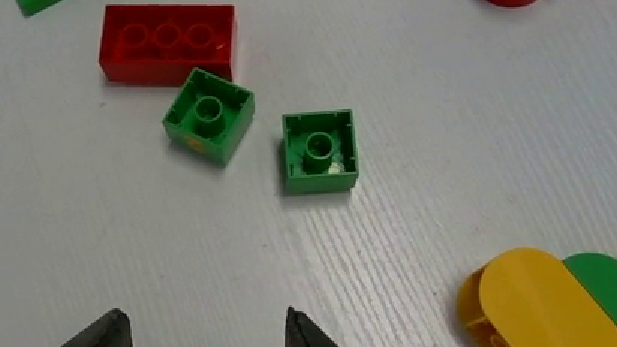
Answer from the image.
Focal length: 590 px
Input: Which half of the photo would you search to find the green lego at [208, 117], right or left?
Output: Left
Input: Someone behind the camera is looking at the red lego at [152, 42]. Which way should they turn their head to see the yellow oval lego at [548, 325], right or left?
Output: Right
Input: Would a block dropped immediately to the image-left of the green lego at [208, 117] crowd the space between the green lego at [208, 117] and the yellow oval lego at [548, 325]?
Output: No
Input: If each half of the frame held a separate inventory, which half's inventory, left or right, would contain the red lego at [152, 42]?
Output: Left
